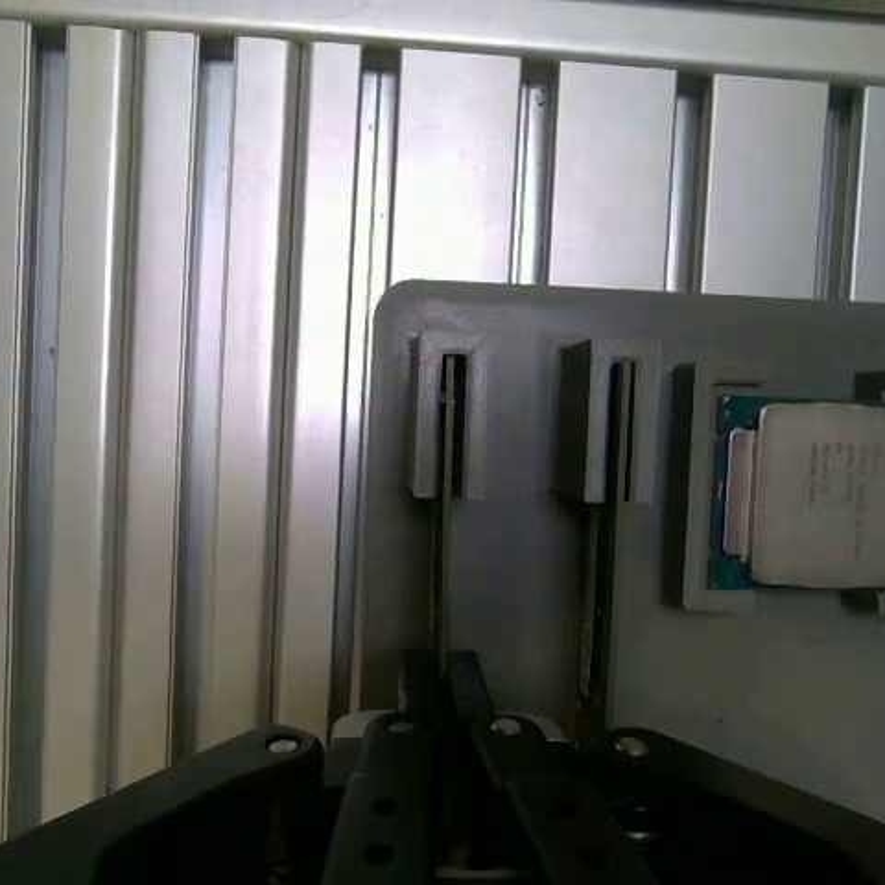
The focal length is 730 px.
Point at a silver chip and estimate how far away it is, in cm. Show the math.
Position in the image: (825, 495)
Edges: (831, 587), (843, 405)
Size in the image = sqrt((843 - 831)**2 + (587 - 405)**2) = 182 px
Actual size ~ 4.2 cm
Distance from the camera = focal length * actual size / size in the image = 730 * 4.2 / 182 = 16.8 cm
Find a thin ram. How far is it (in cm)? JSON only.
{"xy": [437, 574], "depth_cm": 16.8}
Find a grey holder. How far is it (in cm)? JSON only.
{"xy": [524, 609], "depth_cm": 17.5}
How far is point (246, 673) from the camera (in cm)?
18.3
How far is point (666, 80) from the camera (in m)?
0.182
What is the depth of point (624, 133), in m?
0.182
